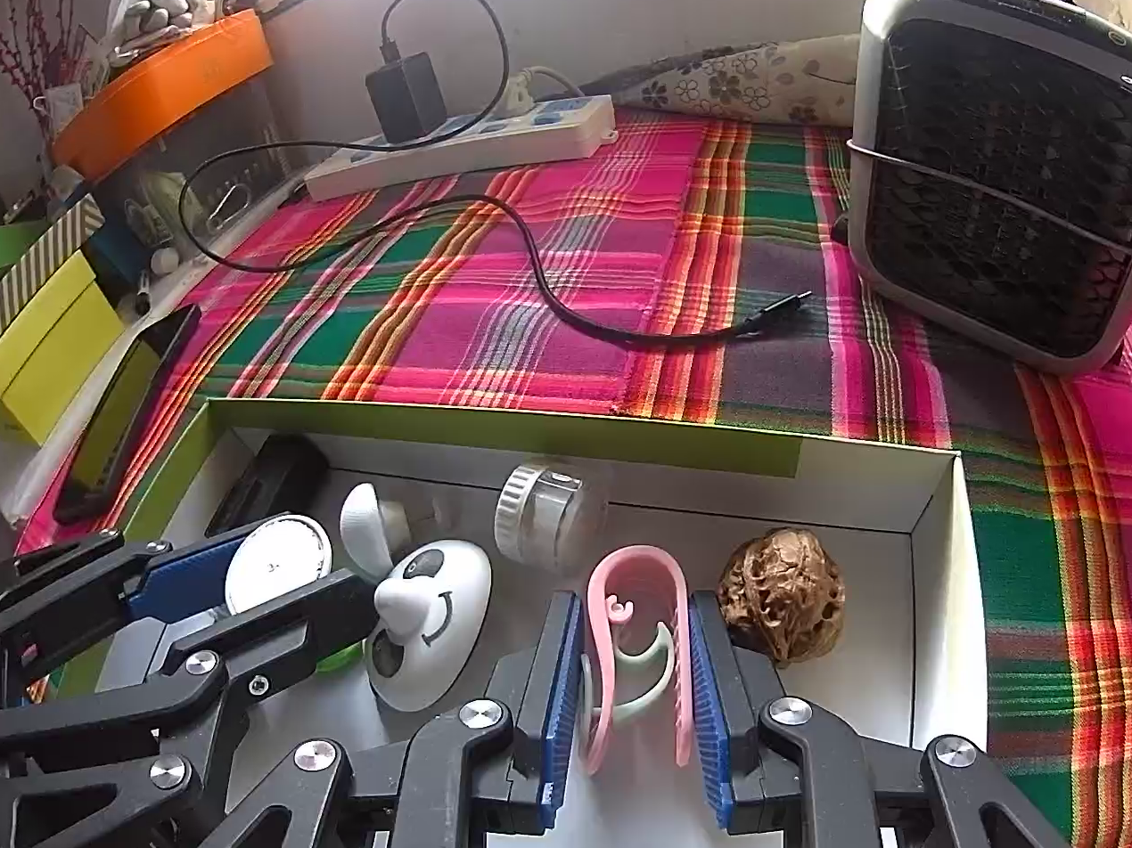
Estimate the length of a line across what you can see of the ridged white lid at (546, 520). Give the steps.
Actual span ≈ 2.5 cm
Edges: (530, 567), (566, 466)
Apparent span = √((566 - 530)² + (567 - 466)²) = 107 px
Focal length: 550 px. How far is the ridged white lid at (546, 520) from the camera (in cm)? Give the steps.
Depth = focal length · actual span / apparent span = 550 · 2.5 / 107 = 12.9 cm
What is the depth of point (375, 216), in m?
0.32
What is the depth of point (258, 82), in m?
0.36
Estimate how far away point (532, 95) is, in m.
0.35
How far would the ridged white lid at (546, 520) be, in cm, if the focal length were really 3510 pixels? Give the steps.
Depth = focal length · actual span / apparent span = 3510 · 2.5 / 107 = 82.0 cm
